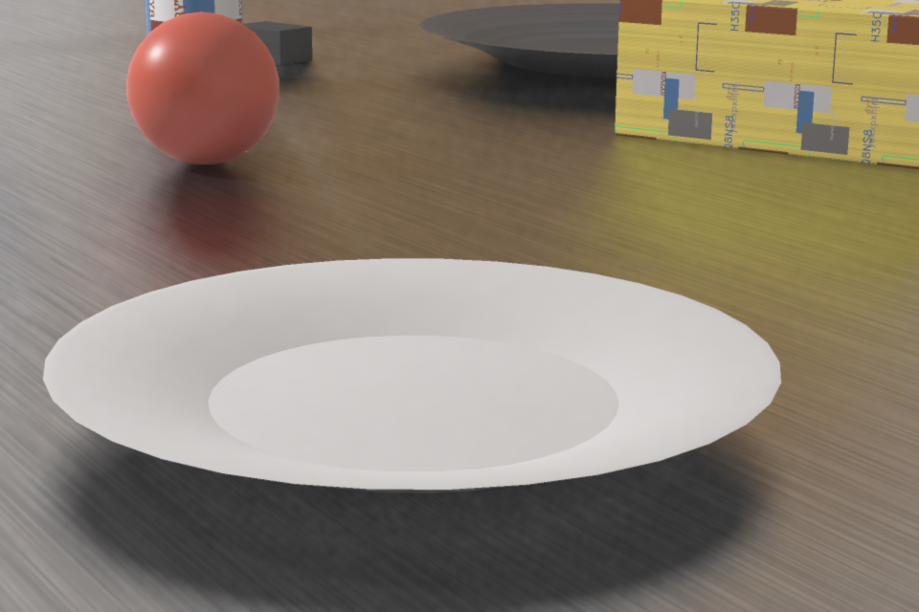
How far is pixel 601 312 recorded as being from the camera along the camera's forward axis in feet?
1.659

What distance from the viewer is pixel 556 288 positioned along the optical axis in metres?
0.523

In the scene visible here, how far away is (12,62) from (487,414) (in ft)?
2.274

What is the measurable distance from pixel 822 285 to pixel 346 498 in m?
0.242

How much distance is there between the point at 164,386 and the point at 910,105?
436 millimetres

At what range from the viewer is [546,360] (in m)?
0.487

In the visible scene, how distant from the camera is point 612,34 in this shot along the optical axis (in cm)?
116.5

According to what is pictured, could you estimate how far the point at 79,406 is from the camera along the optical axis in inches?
16.13

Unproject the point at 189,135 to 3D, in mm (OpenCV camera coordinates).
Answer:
(-116, -73, 733)

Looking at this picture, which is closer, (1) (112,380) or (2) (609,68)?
(1) (112,380)

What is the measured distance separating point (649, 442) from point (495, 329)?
0.116m

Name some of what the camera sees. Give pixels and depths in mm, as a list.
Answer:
- ball (203, 88): 724 mm
- block (284, 41): 1051 mm

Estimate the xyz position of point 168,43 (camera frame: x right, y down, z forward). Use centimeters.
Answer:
(-12.4, -11.2, 72.9)

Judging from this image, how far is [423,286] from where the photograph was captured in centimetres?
52.9

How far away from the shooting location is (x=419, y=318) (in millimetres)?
515

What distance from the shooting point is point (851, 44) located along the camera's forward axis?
2.531ft

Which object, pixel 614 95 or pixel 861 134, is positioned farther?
pixel 614 95

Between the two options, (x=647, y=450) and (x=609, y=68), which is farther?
(x=609, y=68)
